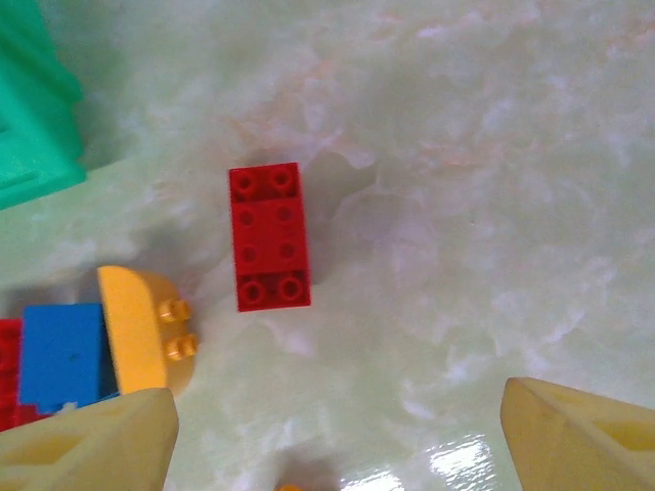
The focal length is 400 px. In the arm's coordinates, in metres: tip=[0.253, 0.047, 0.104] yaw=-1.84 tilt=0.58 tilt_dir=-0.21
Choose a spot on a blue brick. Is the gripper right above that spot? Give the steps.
Blue brick: at (67, 367)
Spot straight below the gripper: (346, 354)
Offset right in the image ~ -0.110 m
Offset up in the image ~ 0.001 m
Image right, in the arm's axes = (cos(yaw), sin(yaw)) = (cos(-1.84), sin(-1.84)) = (-0.266, -0.964)
Image up, in the arm's axes = (-sin(yaw), cos(yaw)) = (0.964, -0.266)
Move = offset right * image right + offset up * image up = -0.110 * (-0.266, -0.964) + 0.001 * (0.964, -0.266) = (0.030, 0.106) m
New position = tip + move = (0.253, 0.047) + (0.030, 0.106) = (0.283, 0.153) m
Length of the move = sqrt(0.030**2 + 0.106**2) = 0.110 m
Lined up (within 0.02 m)? 0.110 >= 0.02, so no
